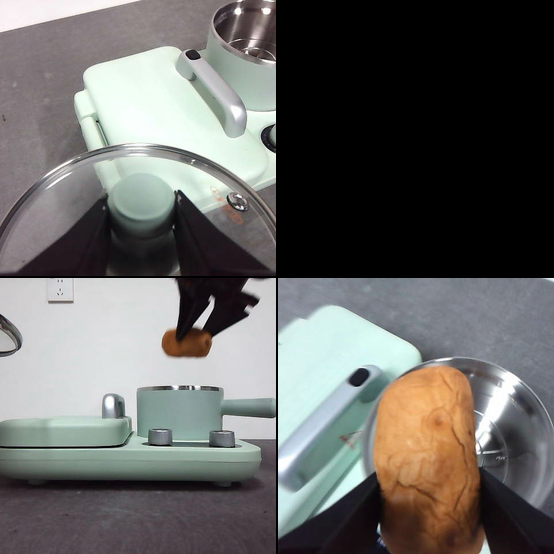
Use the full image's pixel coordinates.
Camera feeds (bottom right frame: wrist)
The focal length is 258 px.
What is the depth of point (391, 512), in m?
0.105
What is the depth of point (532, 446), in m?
0.219
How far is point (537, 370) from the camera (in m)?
0.402
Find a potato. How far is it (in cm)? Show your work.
Position in the image: (430, 459)
Opposite edges: (374, 466), (476, 458)
Size in the image = sqrt((476 - 374)^2 + (466 - 458)^2) = 102 px
Actual size: about 4.4 cm
Distance from the camera = focal length * actual size / size in the image = 258 * 4.4 / 102 = 11.1 cm
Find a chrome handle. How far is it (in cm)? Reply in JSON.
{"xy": [318, 434], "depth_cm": 23.0}
